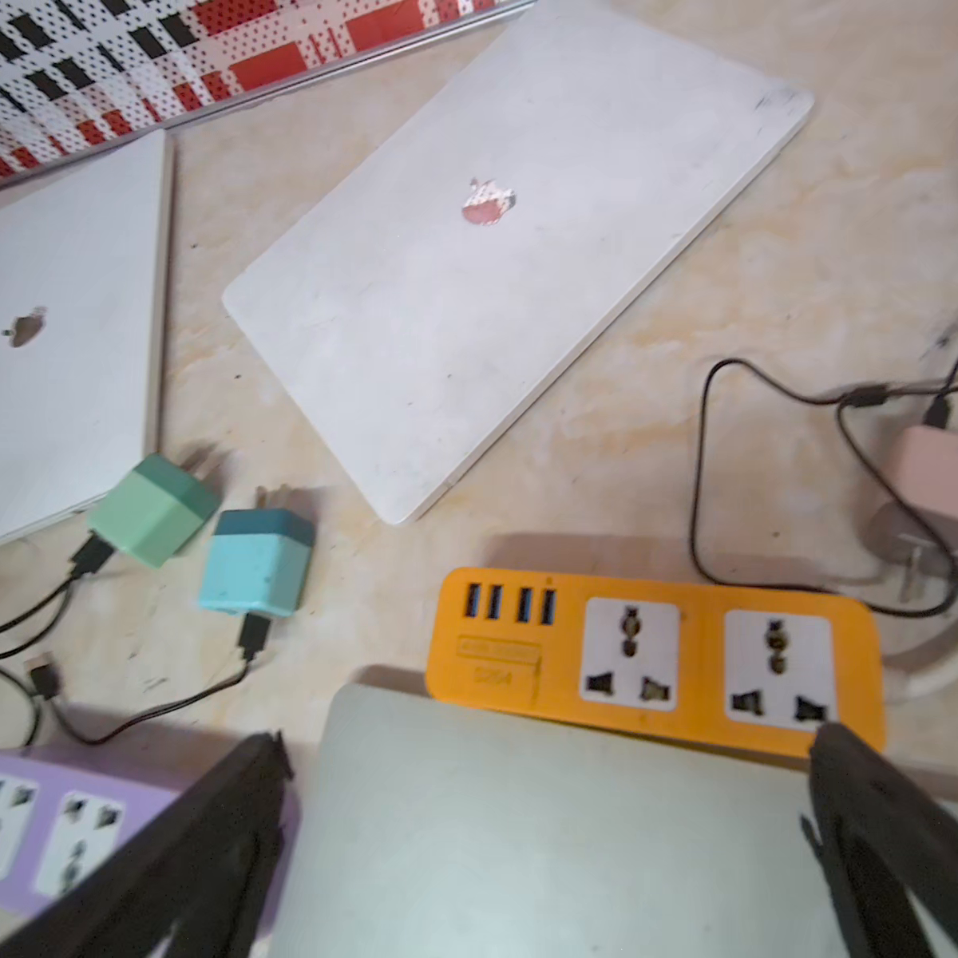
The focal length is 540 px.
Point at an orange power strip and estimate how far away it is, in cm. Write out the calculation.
Location: (734, 667)
Edge pixels: (432, 644), (881, 681)
Size in pixels = sqrt((881 - 432)^2 + (681 - 644)^2) = 451 px
True size ≈ 15.7 cm
Depth = focal length * true size / size in pixels = 540 * 15.7 / 451 = 18.8 cm
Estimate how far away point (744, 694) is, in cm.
18.0
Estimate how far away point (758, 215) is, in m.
0.282
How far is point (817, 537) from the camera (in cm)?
22.1
